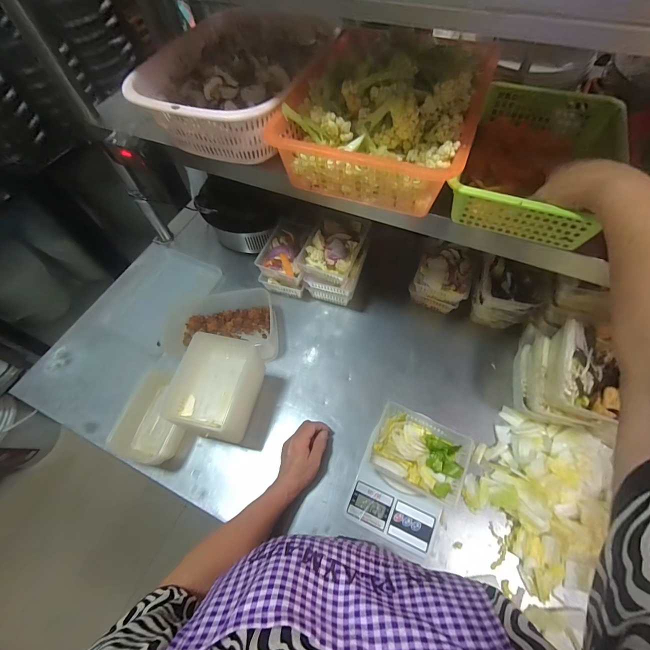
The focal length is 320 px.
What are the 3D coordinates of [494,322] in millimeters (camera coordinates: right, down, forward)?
(381, -5, 720)

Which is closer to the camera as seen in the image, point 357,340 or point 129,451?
point 129,451

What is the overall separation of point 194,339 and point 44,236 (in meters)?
0.968

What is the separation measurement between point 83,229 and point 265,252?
0.943 m

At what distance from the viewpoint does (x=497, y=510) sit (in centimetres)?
55.4

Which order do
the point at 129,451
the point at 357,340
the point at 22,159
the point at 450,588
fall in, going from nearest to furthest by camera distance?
1. the point at 450,588
2. the point at 129,451
3. the point at 357,340
4. the point at 22,159

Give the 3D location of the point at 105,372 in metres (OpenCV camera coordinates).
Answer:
(-0.483, 0.104, 0.705)

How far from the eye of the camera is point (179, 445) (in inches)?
24.90

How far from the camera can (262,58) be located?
1.788ft

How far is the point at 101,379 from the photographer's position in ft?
2.278

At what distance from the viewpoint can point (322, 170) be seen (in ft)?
1.456

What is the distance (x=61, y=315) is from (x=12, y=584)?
0.938m

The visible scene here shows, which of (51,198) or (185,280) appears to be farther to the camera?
(51,198)

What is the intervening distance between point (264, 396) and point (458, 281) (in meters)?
0.481

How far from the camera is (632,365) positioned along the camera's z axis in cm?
24.5

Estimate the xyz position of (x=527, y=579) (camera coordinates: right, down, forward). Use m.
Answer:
(0.323, 0.405, 0.510)

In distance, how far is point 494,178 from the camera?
463 mm

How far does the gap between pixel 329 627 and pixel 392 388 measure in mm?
472

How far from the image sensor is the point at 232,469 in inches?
23.76

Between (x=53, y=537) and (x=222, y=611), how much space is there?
1421mm

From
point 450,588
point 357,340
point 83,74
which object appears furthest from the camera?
point 83,74

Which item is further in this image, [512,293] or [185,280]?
[185,280]

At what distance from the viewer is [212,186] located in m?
0.831
